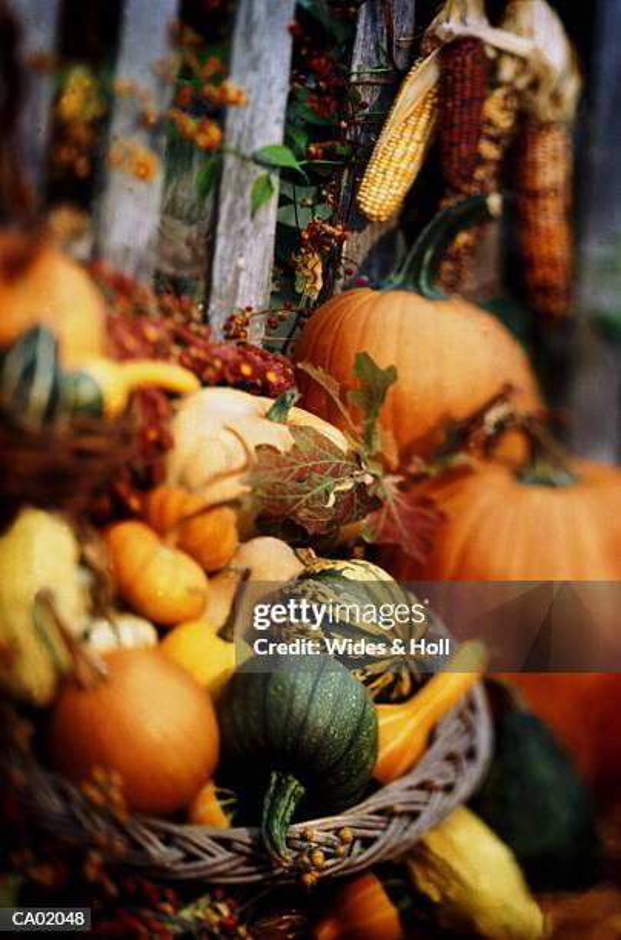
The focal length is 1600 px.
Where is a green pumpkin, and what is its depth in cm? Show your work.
Position in the image: (300, 736)
Edges: (280, 656), (320, 813)
Apparent size = sqrt((320 - 280)**2 + (813 - 656)**2) = 162 px
True size ~ 14.0 cm
Distance from the camera = focal length * true size / apparent size = 1600 * 14.0 / 162 = 138.3 cm
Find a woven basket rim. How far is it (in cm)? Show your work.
Position in the image: (243, 845)
Edges: (40, 827), (478, 781)
Apparent size = sqrt((478 - 40)**2 + (827 - 781)**2) = 440 px
True size ~ 38.0 cm
Distance from the camera = focal length * true size / apparent size = 1600 * 38.0 / 440 = 138.2 cm
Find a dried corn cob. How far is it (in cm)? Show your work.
Position in the image: (480, 182)
Edges: (448, 292), (509, 85)
Apparent size = sqrt((509 - 448)**2 + (292 - 85)**2) = 216 px
True size ~ 19.9 cm
Distance from the camera = focal length * true size / apparent size = 1600 * 19.9 / 216 = 147.4 cm
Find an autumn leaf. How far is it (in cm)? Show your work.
Position in the image: (312, 483)
Edges: (254, 469), (377, 499)
Apparent size = sqrt((377 - 254)**2 + (499 - 469)**2) = 127 px
True size ~ 11.3 cm
Distance from the camera = focal length * true size / apparent size = 1600 * 11.3 / 127 = 142.4 cm
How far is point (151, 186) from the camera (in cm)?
136.6
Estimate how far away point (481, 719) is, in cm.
148.1
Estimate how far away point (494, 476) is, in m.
1.470
